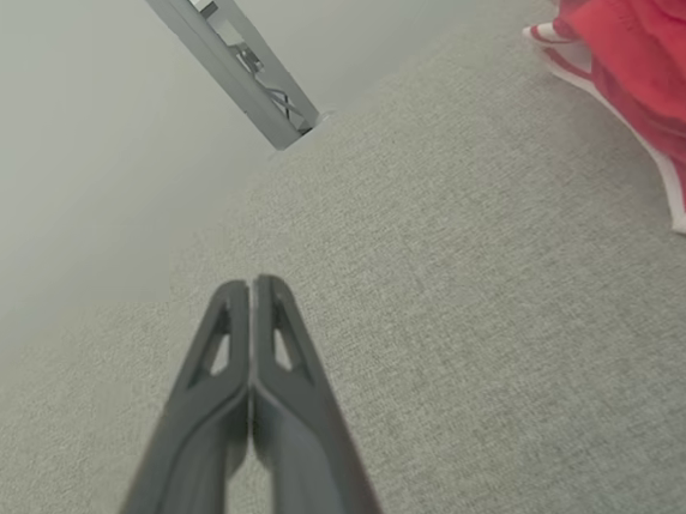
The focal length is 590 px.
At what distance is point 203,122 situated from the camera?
697 mm

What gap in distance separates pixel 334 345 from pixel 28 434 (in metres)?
0.23

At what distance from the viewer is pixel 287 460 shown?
0.228ft

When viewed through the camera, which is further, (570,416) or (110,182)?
(110,182)

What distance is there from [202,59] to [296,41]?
4.38 inches

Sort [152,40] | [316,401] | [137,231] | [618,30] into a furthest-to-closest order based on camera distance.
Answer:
[137,231] > [152,40] > [618,30] > [316,401]

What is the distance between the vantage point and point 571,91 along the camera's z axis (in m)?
0.28

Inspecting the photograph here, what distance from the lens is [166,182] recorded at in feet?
2.38

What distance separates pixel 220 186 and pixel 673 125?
1.989ft

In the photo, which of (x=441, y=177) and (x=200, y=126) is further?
(x=200, y=126)

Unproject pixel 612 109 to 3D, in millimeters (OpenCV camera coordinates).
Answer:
(106, -60, 255)

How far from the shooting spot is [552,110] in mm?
277

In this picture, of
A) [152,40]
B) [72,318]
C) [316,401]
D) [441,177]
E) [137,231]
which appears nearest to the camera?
[316,401]

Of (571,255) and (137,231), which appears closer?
(571,255)

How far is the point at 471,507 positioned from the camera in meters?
0.18

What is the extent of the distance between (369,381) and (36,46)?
22.91 inches

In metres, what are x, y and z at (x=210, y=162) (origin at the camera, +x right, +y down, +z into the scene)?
(-0.168, -0.120, 0.726)

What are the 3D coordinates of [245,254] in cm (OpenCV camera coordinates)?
(-5.8, -0.2, 34.5)

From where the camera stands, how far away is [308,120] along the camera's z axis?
2.388ft

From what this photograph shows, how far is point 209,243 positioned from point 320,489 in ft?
1.10

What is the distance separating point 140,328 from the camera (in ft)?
1.17

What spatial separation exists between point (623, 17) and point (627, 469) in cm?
13.4

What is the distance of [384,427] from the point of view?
0.21m
